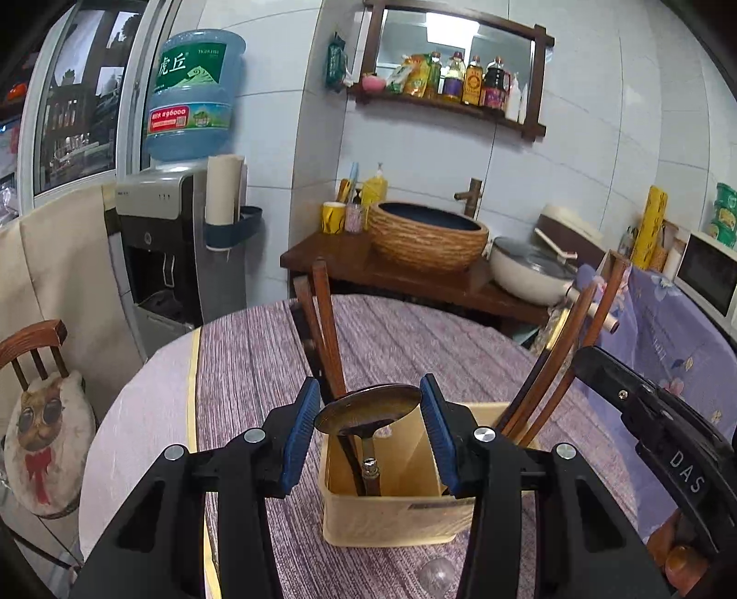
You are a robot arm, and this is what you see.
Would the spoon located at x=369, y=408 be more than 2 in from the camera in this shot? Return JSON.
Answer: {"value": true}
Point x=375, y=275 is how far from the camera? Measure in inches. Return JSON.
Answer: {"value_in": 29.0}
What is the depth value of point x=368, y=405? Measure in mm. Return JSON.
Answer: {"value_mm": 110}
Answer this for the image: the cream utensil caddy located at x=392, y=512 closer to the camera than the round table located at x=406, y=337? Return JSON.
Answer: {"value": true}
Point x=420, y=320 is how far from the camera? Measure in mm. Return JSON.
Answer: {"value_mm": 558}
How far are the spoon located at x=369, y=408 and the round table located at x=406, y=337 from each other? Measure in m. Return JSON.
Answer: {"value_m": 0.397}
